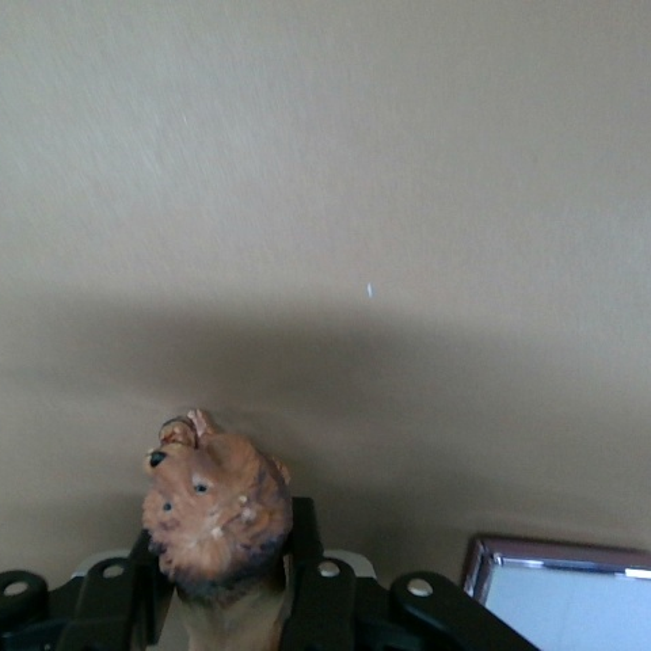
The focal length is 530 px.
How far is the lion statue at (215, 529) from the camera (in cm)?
12.3
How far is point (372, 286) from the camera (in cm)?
18.0
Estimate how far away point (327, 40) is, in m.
0.166
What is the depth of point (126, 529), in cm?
18.9
